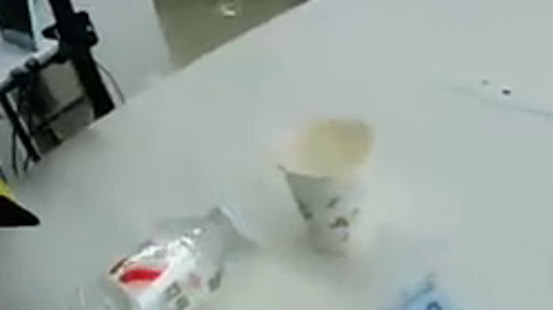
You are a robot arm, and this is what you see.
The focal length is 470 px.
[request] Find the true width of the paper cup located at (328, 156).
[reply] approximately 5.1 centimeters
[request] Check the length of the paper cup located at (328, 156).
[reply] approximately 9.5 centimeters
